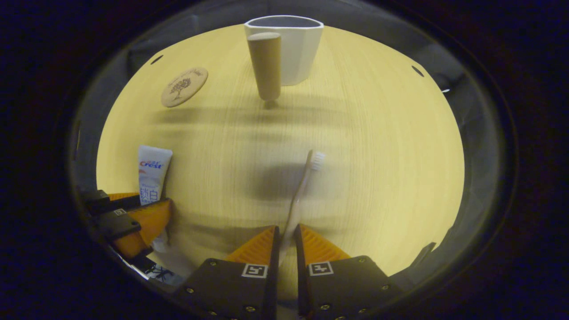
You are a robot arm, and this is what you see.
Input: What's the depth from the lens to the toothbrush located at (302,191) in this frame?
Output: 14.0 centimeters.
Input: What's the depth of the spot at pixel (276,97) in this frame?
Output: 12.8 centimeters.
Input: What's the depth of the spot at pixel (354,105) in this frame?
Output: 15.1 centimeters.
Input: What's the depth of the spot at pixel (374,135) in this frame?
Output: 14.8 centimeters.
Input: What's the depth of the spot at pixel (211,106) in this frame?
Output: 14.7 centimeters.
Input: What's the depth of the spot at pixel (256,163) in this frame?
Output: 14.2 centimeters.
